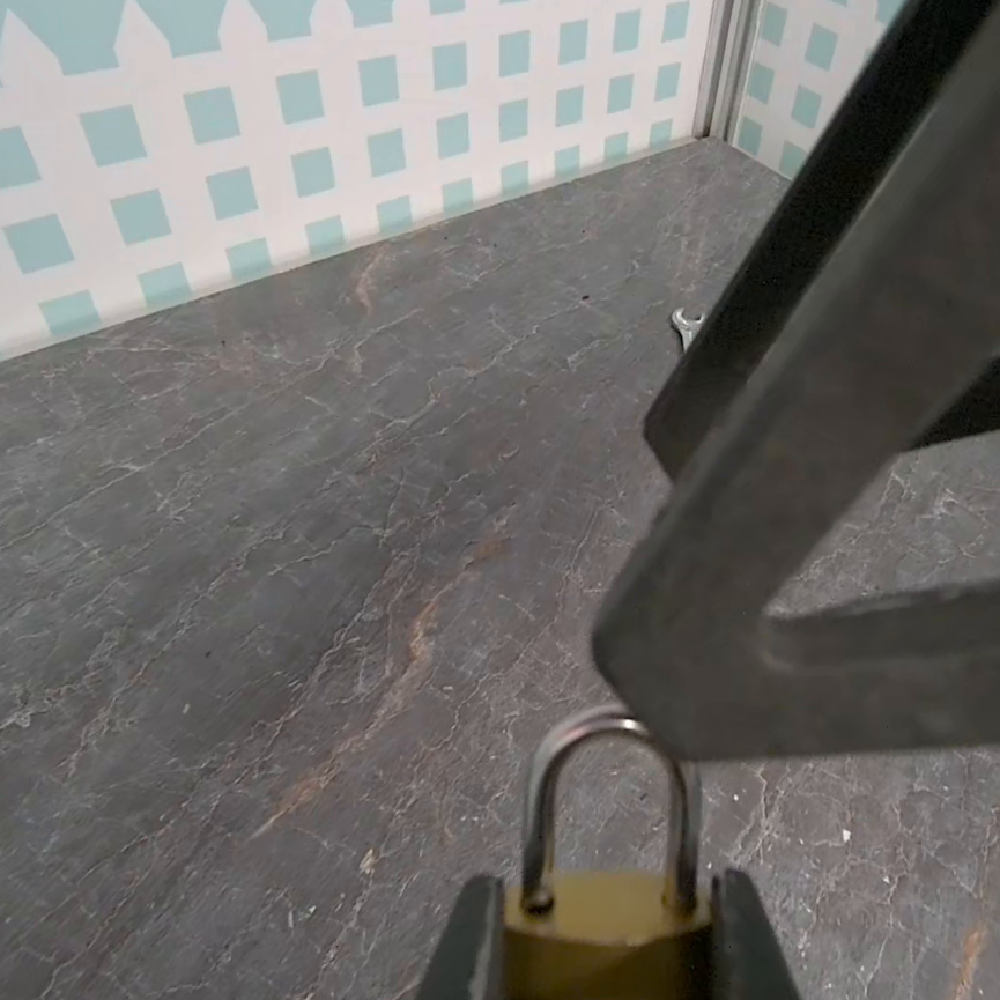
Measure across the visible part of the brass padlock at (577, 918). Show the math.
Actual size ≈ 2.2 cm
Edges: (505, 918), (708, 918)
Size in the image = 708 - 505 = 203 px
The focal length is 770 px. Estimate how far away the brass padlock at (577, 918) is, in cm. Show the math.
Depth = focal length · actual size / size in the image = 770 · 2.2 / 203 = 8.3 cm
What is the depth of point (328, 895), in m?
0.29
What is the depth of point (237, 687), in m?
0.34
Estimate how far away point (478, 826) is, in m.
0.31
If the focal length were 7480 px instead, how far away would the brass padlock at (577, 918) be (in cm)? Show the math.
Depth = focal length · actual size / size in the image = 7480 · 2.2 / 203 = 81.1 cm
